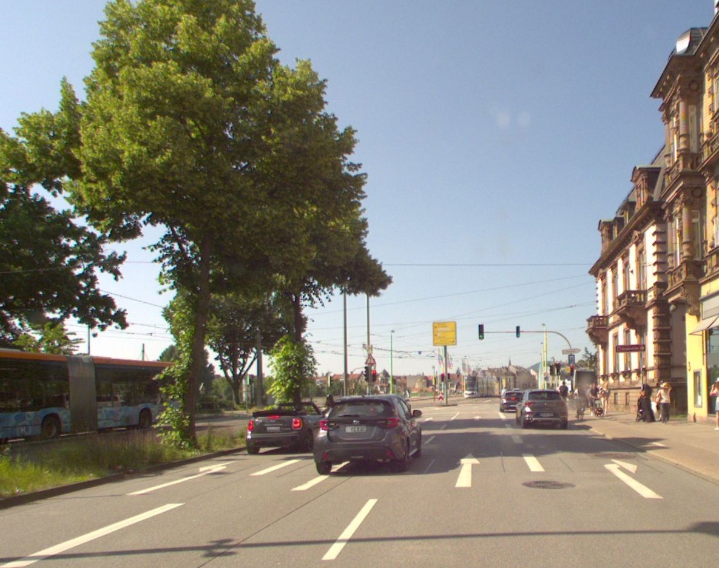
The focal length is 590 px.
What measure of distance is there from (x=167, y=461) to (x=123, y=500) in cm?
513

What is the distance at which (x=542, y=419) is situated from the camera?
68.2 ft

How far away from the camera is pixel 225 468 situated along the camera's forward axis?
12685 mm

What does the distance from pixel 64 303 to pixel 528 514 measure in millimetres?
42765

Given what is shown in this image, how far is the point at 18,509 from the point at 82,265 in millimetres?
40828

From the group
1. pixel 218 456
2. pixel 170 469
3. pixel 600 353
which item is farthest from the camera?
pixel 600 353

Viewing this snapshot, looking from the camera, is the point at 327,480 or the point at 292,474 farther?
the point at 292,474

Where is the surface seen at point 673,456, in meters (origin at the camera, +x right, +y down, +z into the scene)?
(6.73, 3.58, 11.29)

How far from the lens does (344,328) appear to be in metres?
35.0

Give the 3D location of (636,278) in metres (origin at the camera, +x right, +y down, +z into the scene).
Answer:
(15.40, -0.42, 31.08)

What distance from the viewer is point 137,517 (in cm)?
771

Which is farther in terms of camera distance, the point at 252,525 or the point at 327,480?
the point at 327,480

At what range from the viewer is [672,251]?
23205mm

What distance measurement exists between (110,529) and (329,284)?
18.3m

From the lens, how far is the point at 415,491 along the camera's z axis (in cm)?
830

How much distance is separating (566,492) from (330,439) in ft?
14.1

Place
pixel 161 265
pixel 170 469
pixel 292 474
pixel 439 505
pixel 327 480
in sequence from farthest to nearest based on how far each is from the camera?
pixel 161 265 → pixel 170 469 → pixel 292 474 → pixel 327 480 → pixel 439 505

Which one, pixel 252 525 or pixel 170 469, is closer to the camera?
pixel 252 525

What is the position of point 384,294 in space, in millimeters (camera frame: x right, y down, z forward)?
(1303, 512, 27777)

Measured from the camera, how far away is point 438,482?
8.99 meters

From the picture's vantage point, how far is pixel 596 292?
137 feet

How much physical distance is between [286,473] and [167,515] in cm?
391

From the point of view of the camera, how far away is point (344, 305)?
35304mm
